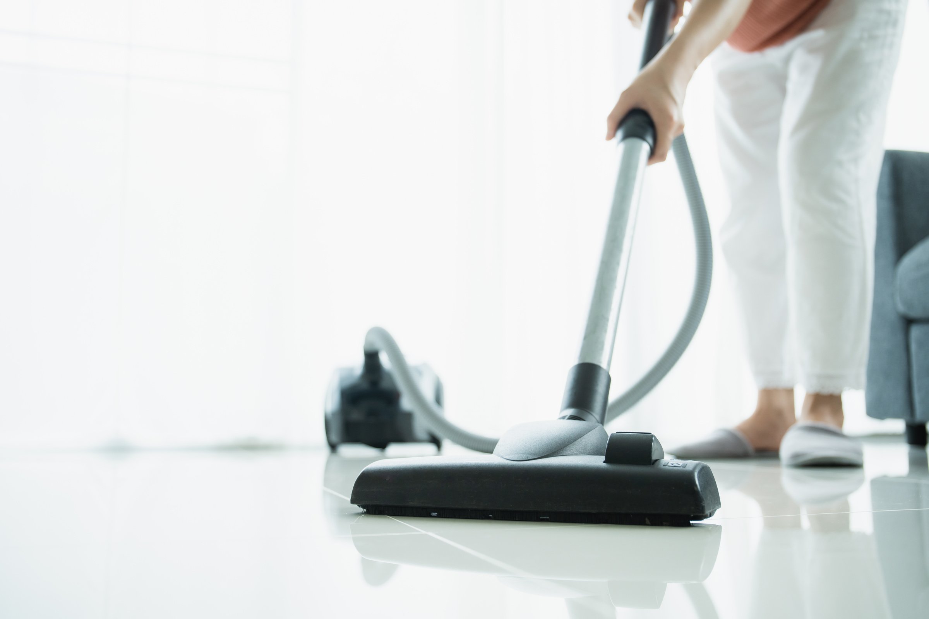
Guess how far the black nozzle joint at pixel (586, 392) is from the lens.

It's about 1.26 metres away.

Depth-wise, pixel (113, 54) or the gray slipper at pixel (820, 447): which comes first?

the gray slipper at pixel (820, 447)

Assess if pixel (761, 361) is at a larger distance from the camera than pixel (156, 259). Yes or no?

No

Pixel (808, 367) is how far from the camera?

1.75 metres from the camera.

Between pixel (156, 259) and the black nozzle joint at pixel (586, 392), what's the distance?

Around 1.38 metres, point to point.

